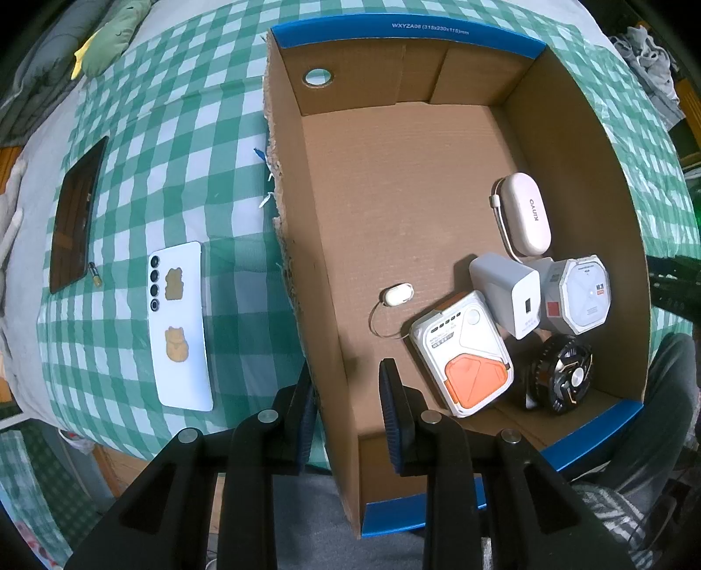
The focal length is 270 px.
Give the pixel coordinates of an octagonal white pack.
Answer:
[585,293]

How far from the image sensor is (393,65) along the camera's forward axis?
0.156 metres

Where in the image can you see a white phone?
(180, 324)

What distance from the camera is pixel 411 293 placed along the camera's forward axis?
8.01 inches

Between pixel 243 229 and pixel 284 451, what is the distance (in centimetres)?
19.6

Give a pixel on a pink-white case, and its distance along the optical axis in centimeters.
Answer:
[526,215], 18.1 centimeters

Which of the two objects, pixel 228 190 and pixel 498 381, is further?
pixel 228 190

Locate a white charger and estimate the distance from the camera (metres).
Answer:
(504, 293), 0.155 metres

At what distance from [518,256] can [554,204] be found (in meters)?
0.068

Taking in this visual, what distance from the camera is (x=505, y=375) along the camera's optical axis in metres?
0.179

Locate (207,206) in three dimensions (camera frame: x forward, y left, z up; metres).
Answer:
(0.220, 0.134, 0.084)

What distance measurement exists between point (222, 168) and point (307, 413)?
0.780 ft

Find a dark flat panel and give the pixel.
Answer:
[77,215]

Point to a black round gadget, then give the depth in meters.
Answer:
(561, 377), 0.140 meters

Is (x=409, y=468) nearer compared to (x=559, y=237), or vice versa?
(x=409, y=468)

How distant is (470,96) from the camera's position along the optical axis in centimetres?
19.1

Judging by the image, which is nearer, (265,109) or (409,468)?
(409,468)

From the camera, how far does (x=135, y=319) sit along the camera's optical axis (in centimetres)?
22.3

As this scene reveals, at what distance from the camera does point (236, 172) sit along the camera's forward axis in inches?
8.62

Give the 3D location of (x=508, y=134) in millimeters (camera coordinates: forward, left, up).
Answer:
(206, -167, 167)

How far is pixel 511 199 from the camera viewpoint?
7.40 inches

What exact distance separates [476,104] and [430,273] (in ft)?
0.633

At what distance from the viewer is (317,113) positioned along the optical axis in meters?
0.210
